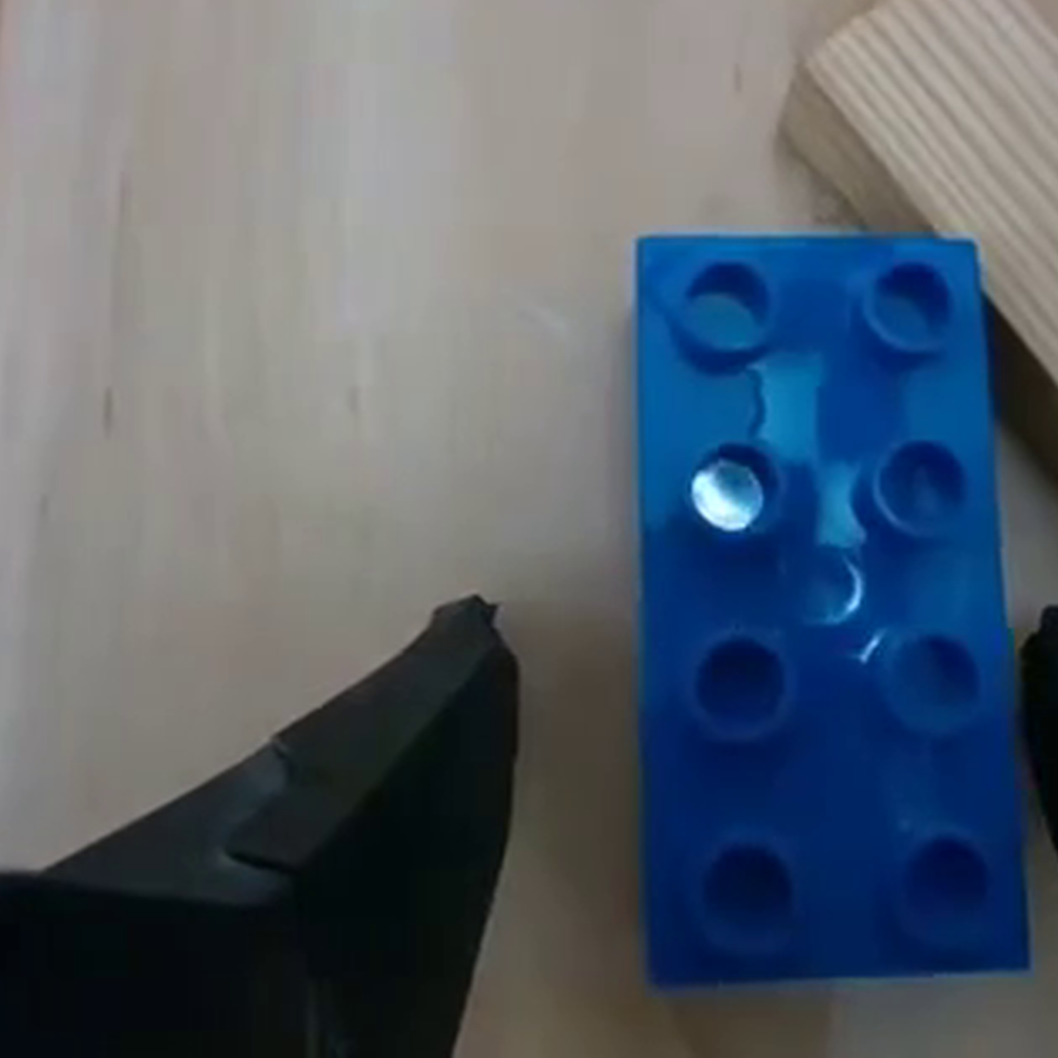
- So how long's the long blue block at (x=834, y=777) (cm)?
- 6.1 centimetres.
